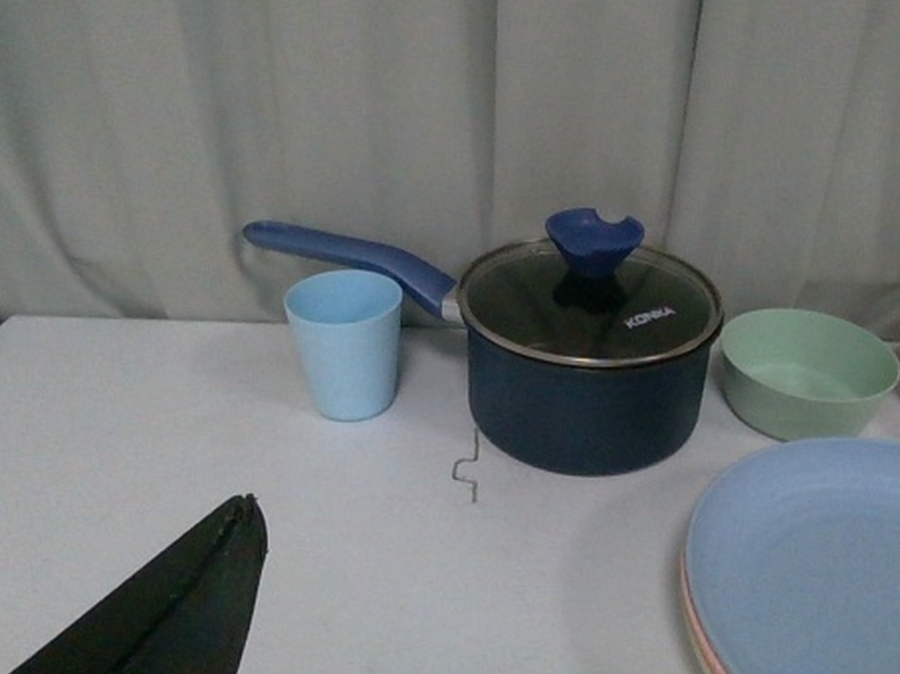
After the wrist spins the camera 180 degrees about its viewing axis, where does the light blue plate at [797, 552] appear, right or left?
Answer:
Left.
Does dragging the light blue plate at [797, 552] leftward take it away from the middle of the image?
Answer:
No.
